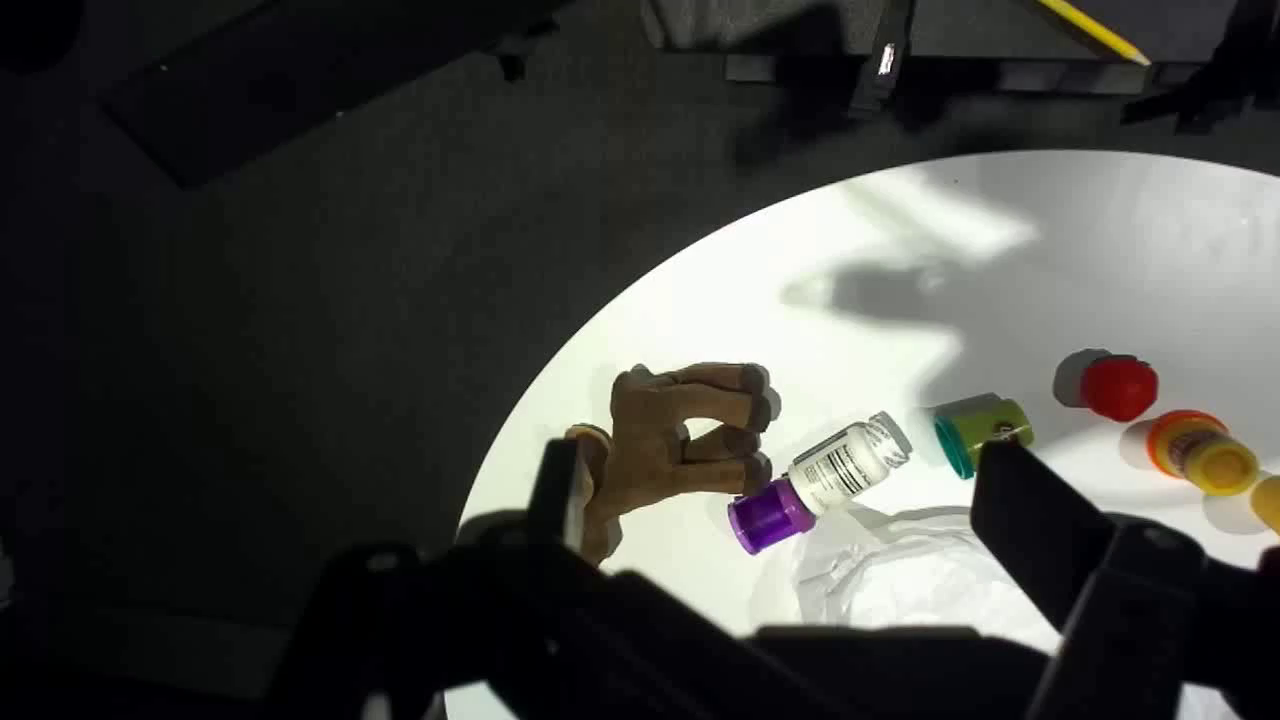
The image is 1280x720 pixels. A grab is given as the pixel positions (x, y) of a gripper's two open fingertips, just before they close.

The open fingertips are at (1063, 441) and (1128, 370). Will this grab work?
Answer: No

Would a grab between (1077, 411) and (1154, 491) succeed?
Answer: No

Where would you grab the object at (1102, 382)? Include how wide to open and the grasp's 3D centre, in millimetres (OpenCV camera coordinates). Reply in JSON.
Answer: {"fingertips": [[1080, 418], [1147, 345]], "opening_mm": 67, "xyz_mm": [337, 14, 529]}

